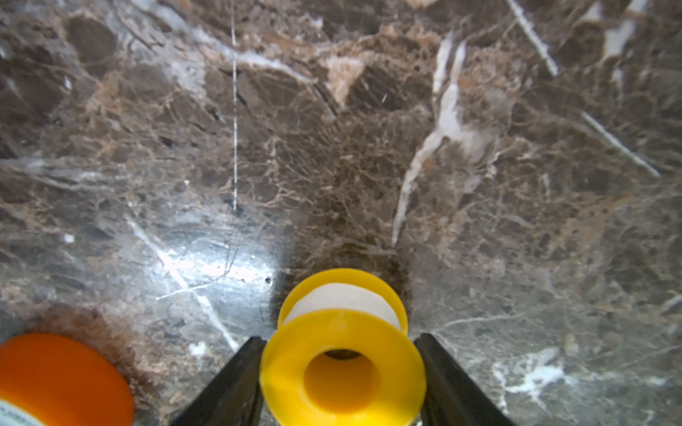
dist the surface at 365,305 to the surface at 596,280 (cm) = 10
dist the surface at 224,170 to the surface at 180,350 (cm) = 8
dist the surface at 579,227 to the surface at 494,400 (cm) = 9
